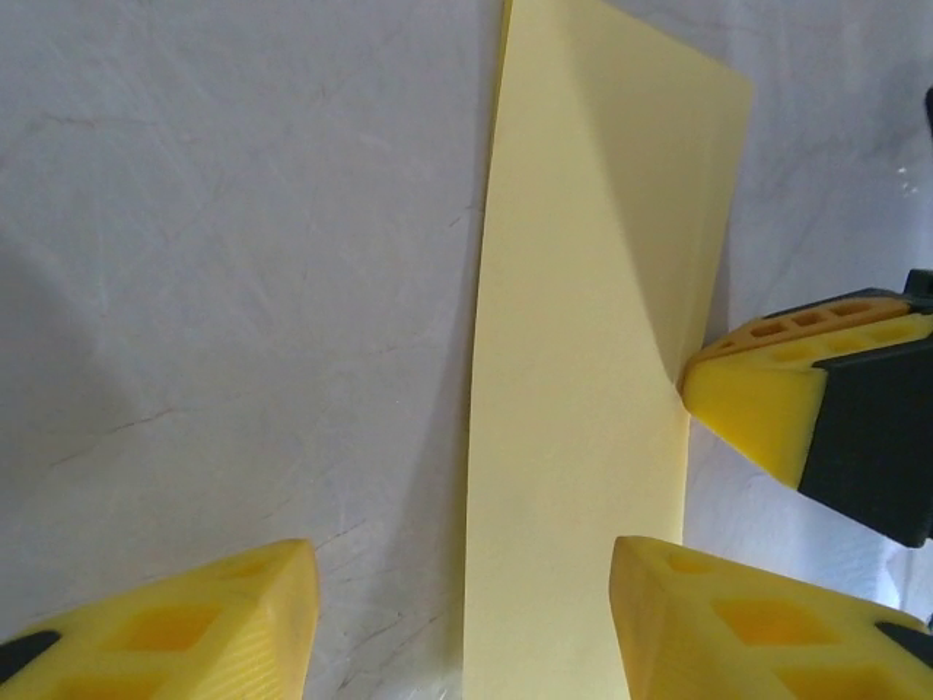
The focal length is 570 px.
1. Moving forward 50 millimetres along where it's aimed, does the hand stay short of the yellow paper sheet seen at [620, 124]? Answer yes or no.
Yes
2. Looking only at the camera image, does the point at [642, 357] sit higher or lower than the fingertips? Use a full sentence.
In the camera image, the point at [642, 357] appears higher than the fingertips.
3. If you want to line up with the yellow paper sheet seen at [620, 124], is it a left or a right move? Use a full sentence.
Aligning the TCP with the yellow paper sheet seen at [620, 124] requires a shift to the right.
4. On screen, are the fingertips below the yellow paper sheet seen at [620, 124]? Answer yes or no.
Yes.
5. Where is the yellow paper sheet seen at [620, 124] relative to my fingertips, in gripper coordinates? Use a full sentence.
Measured from the fingertips in the gripper frame, the yellow paper sheet seen at [620, 124] lies 39 millimetres to the right, 61 millimetres up and 83 millimetres forward.
